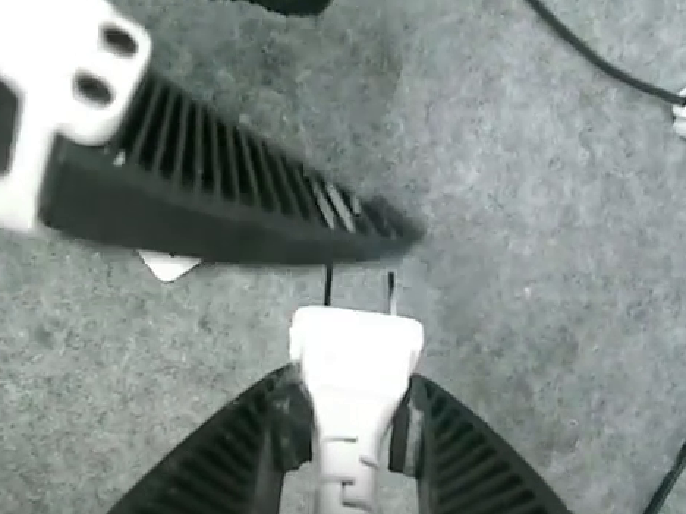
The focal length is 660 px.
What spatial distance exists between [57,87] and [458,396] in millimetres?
199

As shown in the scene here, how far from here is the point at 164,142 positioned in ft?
0.349

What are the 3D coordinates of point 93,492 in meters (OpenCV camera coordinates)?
(-0.089, 0.084, 0.239)

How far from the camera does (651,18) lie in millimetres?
245

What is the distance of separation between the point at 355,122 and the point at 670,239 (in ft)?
0.450

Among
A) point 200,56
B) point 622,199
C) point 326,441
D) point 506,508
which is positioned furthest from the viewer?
point 622,199

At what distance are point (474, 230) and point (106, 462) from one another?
15.7cm

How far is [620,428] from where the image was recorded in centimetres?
27.1

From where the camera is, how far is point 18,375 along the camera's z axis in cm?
23.0

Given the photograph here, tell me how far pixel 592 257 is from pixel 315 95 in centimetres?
12.4

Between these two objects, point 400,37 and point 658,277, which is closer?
point 400,37

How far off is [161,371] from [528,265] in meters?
0.141

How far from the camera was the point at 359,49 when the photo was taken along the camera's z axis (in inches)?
9.05

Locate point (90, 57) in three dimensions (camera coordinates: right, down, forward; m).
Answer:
(-0.035, -0.027, 0.096)

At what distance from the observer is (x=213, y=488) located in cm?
9.5

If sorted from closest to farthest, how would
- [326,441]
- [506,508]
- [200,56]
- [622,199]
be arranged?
[506,508] < [326,441] < [200,56] < [622,199]

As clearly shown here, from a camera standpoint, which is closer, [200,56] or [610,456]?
[200,56]

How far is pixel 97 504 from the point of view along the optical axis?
0.240 m

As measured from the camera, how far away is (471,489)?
9.5 centimetres

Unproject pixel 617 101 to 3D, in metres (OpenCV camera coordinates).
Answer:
(0.104, -0.059, 0.248)

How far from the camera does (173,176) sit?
0.104m

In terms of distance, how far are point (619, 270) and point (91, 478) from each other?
0.701 feet

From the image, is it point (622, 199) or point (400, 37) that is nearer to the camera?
point (400, 37)
